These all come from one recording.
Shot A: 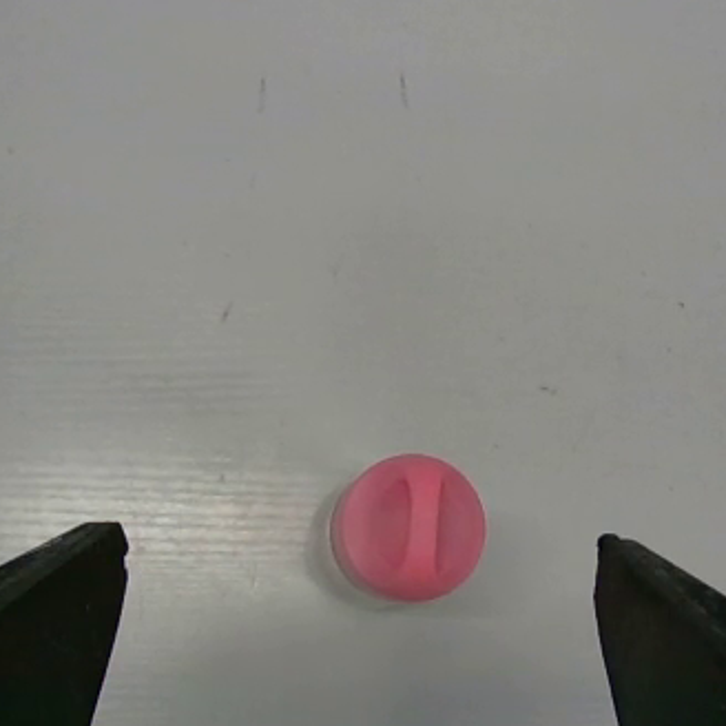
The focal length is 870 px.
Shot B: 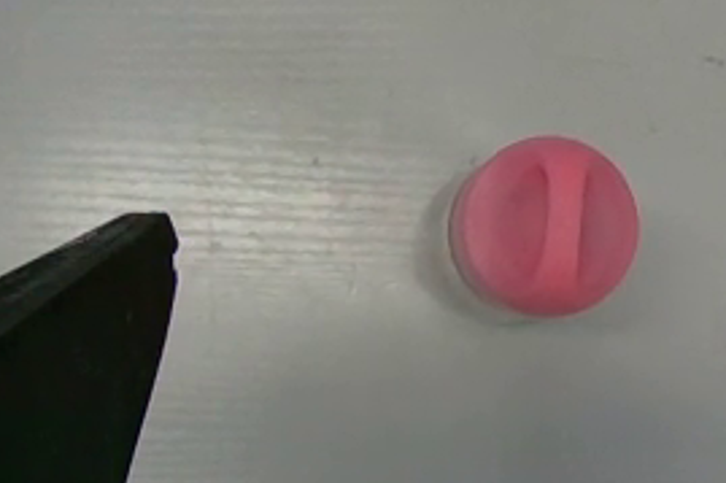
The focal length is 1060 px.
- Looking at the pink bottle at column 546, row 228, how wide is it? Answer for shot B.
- About 1.7 in across.
